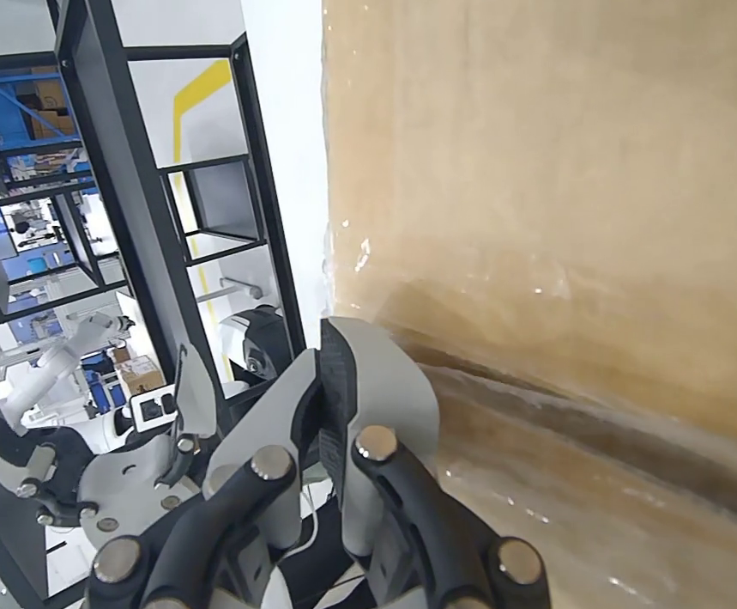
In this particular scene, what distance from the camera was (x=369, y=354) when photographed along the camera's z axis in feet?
0.322

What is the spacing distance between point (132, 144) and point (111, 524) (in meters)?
0.404

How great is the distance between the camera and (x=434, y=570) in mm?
62

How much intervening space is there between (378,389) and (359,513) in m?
0.026

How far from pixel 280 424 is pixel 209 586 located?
0.038 meters

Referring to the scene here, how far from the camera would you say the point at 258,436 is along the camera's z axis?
90 mm

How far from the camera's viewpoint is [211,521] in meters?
0.068

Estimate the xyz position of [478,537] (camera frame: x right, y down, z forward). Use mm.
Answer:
(19, 42, 72)

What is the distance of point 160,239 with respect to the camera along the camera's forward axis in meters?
0.486

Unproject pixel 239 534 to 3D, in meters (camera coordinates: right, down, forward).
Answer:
(-0.023, 0.041, 0.069)

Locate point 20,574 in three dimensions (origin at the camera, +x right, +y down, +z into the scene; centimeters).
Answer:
(-45.7, 35.5, 47.2)

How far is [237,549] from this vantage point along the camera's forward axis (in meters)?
0.069

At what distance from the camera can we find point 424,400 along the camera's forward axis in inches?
3.64

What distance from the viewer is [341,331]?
105 mm

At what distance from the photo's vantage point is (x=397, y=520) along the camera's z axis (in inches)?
2.86

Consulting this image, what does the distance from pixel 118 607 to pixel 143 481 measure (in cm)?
20.5

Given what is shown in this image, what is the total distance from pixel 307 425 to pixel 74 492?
0.705 ft
